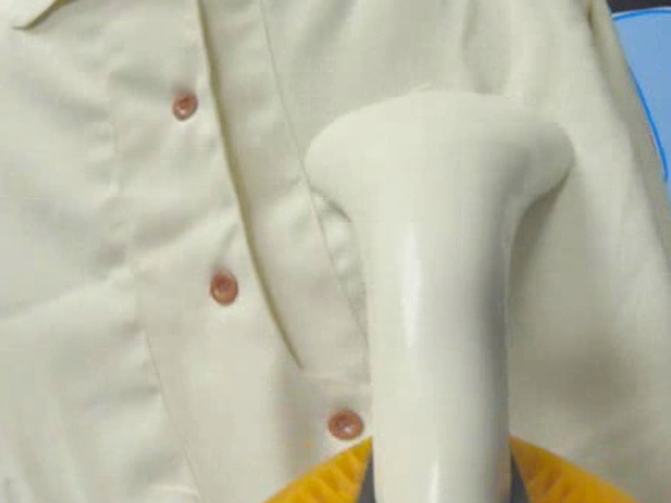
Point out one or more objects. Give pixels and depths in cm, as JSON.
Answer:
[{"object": "shirt", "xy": [138, 180], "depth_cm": 23.5}]

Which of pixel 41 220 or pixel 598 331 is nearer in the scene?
pixel 598 331

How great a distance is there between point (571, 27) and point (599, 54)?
21 millimetres

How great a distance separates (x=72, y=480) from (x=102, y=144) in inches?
7.90

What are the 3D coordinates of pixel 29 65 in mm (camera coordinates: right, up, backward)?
(-203, 128, -264)

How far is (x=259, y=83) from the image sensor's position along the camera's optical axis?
0.231 metres

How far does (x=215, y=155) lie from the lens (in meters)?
0.225

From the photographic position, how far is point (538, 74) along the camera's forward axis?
8.08 inches

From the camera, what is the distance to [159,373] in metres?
0.221

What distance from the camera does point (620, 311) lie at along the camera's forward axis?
185 mm

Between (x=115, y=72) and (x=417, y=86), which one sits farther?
(x=115, y=72)

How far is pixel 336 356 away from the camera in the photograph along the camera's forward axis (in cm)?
20.6

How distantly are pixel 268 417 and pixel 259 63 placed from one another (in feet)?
0.603

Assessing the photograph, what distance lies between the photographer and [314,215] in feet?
0.705

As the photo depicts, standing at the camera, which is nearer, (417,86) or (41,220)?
(417,86)

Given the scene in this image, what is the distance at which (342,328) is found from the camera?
0.207m

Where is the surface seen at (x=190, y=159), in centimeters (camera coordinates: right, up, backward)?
(-6.9, 4.8, -22.9)

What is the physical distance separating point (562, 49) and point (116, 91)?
0.741ft
